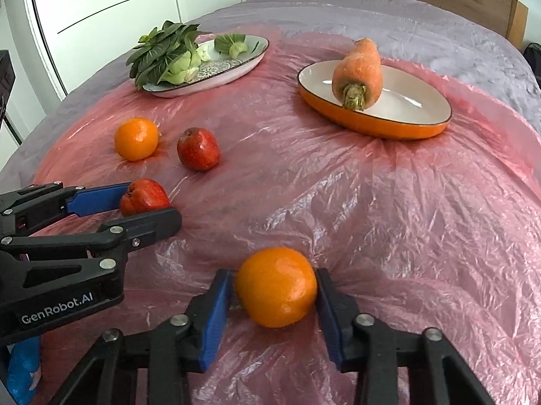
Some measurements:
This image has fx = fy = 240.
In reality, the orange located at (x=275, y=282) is 34mm wide.
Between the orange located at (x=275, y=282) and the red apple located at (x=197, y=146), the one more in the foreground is the orange.
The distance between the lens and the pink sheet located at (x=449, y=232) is 110mm.
